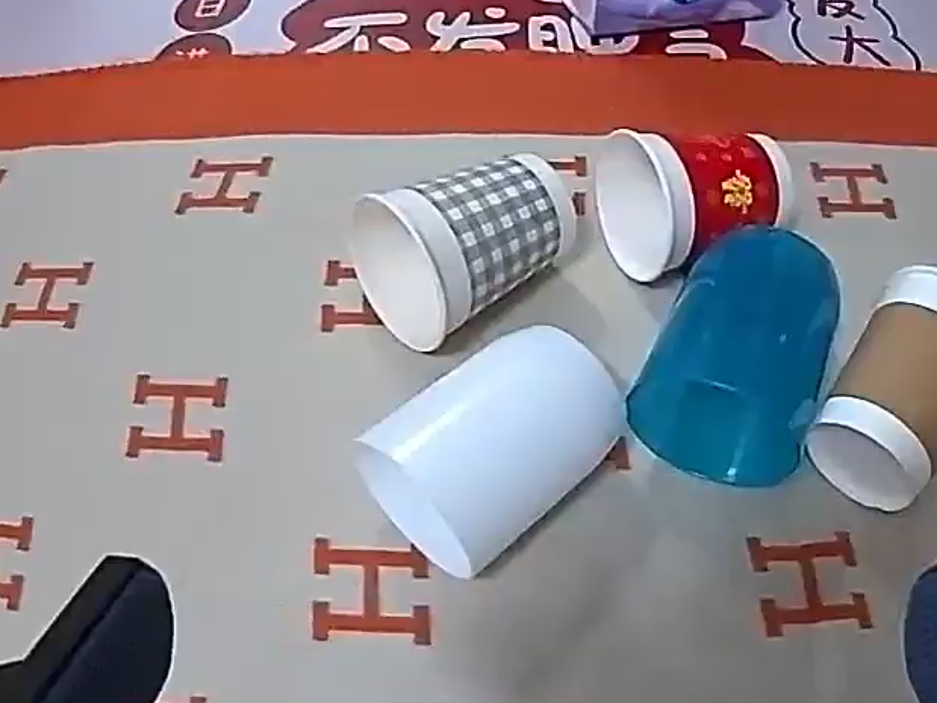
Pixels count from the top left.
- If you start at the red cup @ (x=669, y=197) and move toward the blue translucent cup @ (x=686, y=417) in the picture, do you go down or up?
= down
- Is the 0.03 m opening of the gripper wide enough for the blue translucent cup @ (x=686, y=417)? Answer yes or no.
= No.
